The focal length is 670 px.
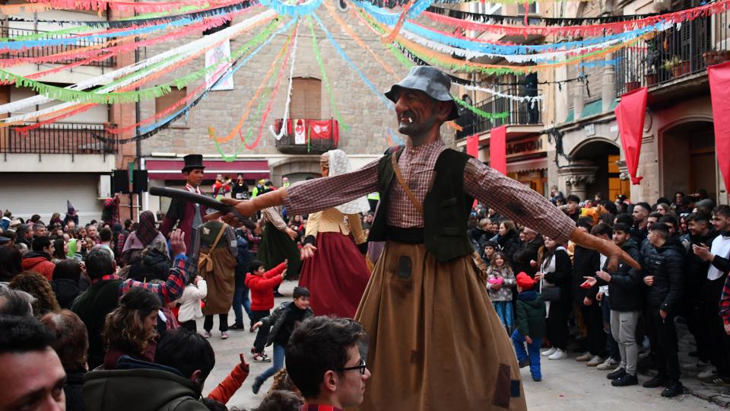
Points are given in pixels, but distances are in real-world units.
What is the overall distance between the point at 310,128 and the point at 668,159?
14.0m

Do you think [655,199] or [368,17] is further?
[655,199]

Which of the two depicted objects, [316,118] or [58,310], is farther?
[316,118]

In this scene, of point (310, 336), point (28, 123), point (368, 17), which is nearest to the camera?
point (310, 336)

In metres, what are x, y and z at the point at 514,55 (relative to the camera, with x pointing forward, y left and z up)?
(9.66, -2.15, 2.16)

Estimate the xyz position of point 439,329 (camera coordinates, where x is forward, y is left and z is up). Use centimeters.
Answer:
(317, -35, -58)

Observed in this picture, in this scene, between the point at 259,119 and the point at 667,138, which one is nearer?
the point at 667,138

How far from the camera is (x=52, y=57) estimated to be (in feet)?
31.1

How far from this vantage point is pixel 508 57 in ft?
31.6

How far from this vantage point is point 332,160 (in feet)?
18.5

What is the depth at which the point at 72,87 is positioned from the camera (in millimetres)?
10945

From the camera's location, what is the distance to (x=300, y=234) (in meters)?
12.6

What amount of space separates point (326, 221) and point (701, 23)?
32.7 ft

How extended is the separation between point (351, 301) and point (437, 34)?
5139 millimetres

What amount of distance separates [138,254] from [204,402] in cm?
389

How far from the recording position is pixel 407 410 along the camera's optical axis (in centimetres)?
314

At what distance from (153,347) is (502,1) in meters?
6.38

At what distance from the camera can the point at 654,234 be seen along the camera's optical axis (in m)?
6.68

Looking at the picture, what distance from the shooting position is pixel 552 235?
3.23 m

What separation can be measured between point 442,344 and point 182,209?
4575mm

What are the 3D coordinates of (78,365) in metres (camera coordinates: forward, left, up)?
(3.06, 1.31, -0.73)

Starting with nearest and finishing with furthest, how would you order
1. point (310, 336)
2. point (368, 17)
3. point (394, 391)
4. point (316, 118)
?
point (310, 336)
point (394, 391)
point (368, 17)
point (316, 118)

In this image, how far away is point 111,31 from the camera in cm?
888
